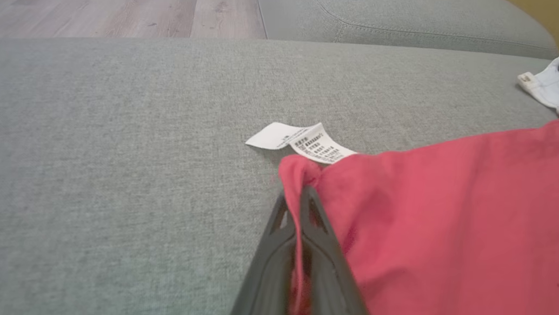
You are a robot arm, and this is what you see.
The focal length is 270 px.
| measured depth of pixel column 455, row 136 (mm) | 161 |
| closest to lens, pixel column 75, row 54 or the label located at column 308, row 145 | label located at column 308, row 145 |
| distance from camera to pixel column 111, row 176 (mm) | 124 |
